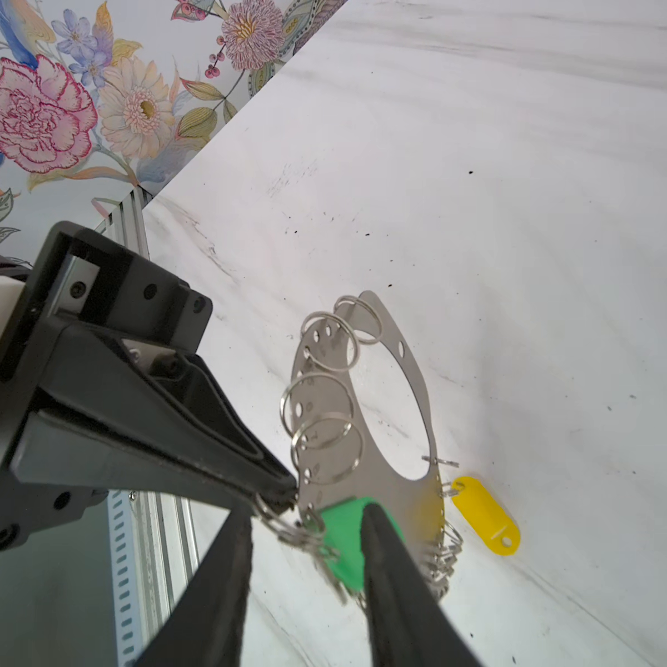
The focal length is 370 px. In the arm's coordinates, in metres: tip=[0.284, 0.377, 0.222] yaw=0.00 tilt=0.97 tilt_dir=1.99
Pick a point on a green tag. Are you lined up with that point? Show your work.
Green tag: at (340, 517)
Going straight down, the gripper lands at: (335, 519)
Error right in the image: about 0.001 m
Error up in the image: about 0.000 m
Image right, in the arm's axes = (cos(yaw), sin(yaw)) = (cos(0.00), sin(0.00)) = (1.000, 0.000)
Image up, in the arm's axes = (-sin(yaw), cos(yaw)) = (0.000, 1.000)
Move = error right * image right + error up * image up = 0.001 * (1.000, 0.000) + 0.000 * (0.000, 1.000) = (0.001, 0.000) m
Target = tip + move = (0.284, 0.377) + (0.001, 0.000) = (0.285, 0.377) m
Length of the move = sqrt(0.001^2 + 0.000^2) = 0.001 m
Lined up (within 0.02 m)? 0.001 < 0.02, so yes
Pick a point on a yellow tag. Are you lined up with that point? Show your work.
Yellow tag: at (492, 524)
Going straight down, the gripper lands at: (335, 519)
Error right in the image: about 0.025 m
Error up in the image: about -0.018 m
Image right, in the arm's axes = (cos(yaw), sin(yaw)) = (cos(0.00), sin(0.00)) = (1.000, 0.000)
Image up, in the arm's axes = (-sin(yaw), cos(yaw)) = (0.000, 1.000)
Move = error right * image right + error up * image up = 0.025 * (1.000, 0.000) + (-0.018) * (0.000, 1.000) = (0.025, -0.018) m
Target = tip + move = (0.284, 0.377) + (0.025, -0.018) = (0.309, 0.359) m
Length of the move = sqrt(0.025^2 + (-0.018)^2) = 0.031 m
Lined up (within 0.02 m)? 0.031 >= 0.02, so no
